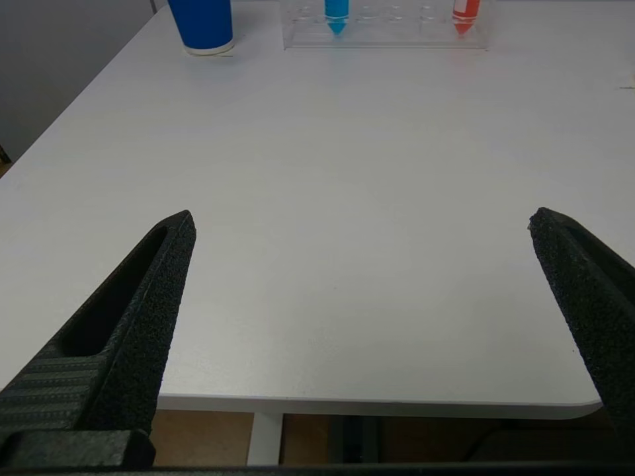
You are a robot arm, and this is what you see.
Operator: How far is the rack at (385, 22) from me, looking through this camera, in meters?
Robot: ~0.522 meters
Operator: Which is further into the scene, pixel (288, 141) or pixel (45, 244)?
Robot: pixel (288, 141)
Operator: pixel (407, 51) or pixel (632, 129) nearer to camera
Robot: pixel (632, 129)
Operator: Compare the depth of pixel (300, 356) and pixel (231, 256). Which is farther?
Robot: pixel (231, 256)
Operator: Between pixel (288, 141) and the rack at (385, 22), what's the distance, in meters?
Robot: ~0.239 meters
